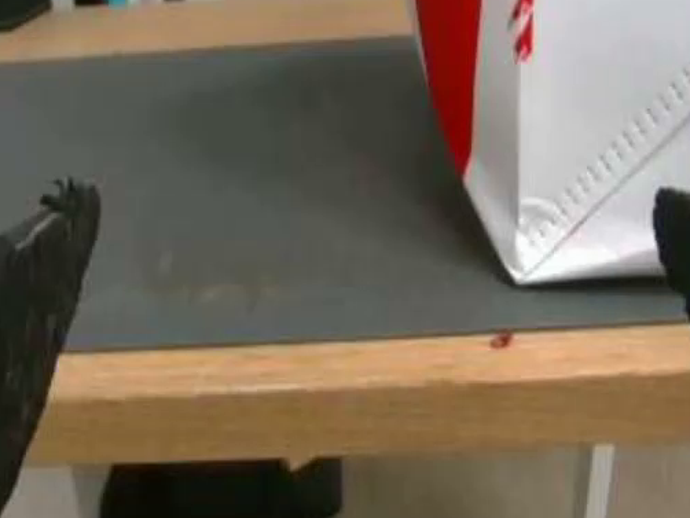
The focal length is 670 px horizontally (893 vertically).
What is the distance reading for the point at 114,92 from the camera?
51.7 centimetres

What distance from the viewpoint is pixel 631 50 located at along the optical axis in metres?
0.246

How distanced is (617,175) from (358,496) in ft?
3.660

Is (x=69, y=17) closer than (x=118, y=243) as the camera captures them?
No

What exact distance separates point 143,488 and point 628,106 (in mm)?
1189

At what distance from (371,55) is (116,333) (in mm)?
349

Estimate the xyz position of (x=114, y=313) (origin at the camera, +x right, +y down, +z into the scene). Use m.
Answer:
(-0.098, 0.017, 0.286)

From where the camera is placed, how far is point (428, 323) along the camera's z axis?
0.271 m

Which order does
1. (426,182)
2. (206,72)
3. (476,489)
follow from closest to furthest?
(426,182)
(206,72)
(476,489)

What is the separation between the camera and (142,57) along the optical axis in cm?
60.4

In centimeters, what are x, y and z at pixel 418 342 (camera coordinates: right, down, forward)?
(2.9, 2.4, 26.3)

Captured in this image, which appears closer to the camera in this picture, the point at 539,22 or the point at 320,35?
the point at 539,22

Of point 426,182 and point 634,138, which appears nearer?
point 634,138

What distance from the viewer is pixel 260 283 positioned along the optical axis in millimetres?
297

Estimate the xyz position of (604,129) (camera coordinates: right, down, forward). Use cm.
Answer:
(9.8, -3.7, 25.5)

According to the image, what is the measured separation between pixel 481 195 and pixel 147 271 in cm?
15.3

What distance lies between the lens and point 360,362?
10.11 inches

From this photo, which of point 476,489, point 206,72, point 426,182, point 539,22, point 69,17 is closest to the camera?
point 539,22

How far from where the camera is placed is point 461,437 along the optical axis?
0.840ft

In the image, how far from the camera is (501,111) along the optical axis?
0.263m

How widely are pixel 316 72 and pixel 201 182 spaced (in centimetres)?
18.6

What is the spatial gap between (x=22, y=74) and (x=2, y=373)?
0.554 metres

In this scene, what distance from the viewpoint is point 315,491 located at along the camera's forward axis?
126.0cm
